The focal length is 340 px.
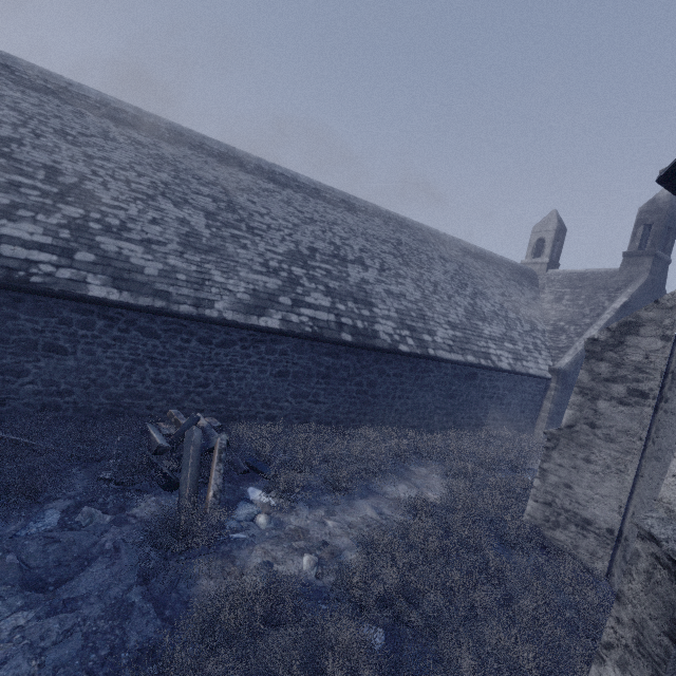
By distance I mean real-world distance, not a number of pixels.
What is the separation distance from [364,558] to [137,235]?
8444 millimetres

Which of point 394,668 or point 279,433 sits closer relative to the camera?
point 394,668

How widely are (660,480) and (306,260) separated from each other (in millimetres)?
9506

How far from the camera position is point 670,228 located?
16859 millimetres

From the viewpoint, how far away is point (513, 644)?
3.78m

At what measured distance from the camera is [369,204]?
1625cm

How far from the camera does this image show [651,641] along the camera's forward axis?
115 inches

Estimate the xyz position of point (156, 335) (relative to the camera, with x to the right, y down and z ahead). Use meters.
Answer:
(-3.98, -0.06, 7.42)

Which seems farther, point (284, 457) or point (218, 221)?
point (218, 221)

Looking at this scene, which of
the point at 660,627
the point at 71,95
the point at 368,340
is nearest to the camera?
the point at 660,627

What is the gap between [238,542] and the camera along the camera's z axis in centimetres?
484

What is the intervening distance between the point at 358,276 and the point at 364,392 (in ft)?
13.5

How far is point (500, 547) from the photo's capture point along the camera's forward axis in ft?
20.0

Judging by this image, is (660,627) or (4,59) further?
(4,59)

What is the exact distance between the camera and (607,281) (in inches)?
700

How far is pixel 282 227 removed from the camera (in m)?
11.6

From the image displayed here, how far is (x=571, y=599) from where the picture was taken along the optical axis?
4785mm

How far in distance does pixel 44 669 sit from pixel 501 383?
13.3 m

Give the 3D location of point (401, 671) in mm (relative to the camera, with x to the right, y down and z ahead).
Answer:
(606, 3158, 3203)

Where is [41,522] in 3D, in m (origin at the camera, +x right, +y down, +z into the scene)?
(-3.88, 2.41, 4.42)

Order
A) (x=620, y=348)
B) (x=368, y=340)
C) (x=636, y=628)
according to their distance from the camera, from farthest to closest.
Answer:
1. (x=368, y=340)
2. (x=620, y=348)
3. (x=636, y=628)

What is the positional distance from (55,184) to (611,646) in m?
12.4

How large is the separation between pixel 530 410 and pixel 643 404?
891 centimetres
